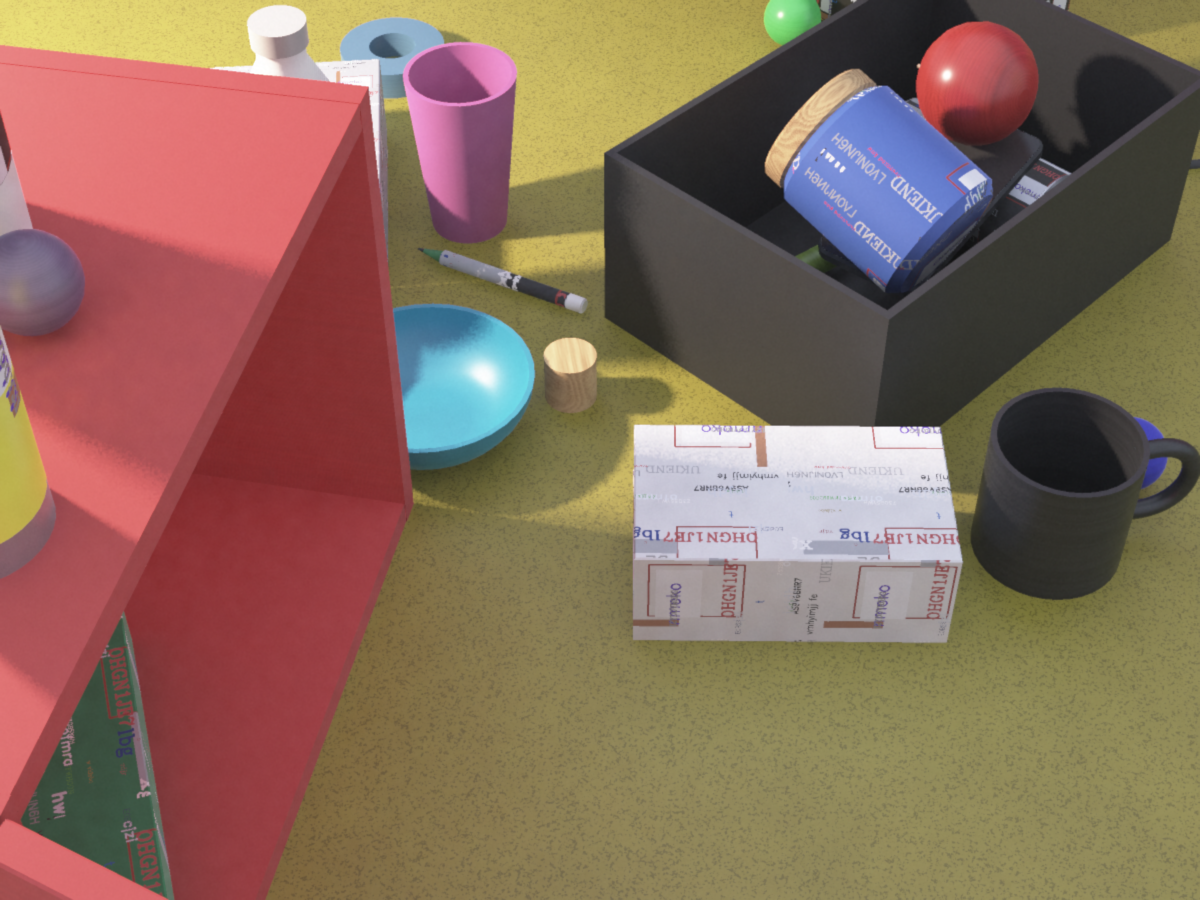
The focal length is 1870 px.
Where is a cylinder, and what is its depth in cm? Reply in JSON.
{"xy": [570, 375], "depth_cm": 103.9}
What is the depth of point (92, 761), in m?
0.83
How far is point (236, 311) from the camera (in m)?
0.71
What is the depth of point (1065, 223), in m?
1.03
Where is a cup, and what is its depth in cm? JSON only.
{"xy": [464, 135], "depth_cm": 110.1}
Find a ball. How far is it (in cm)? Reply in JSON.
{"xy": [790, 18], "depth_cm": 129.4}
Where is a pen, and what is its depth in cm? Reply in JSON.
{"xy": [508, 279], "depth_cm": 113.0}
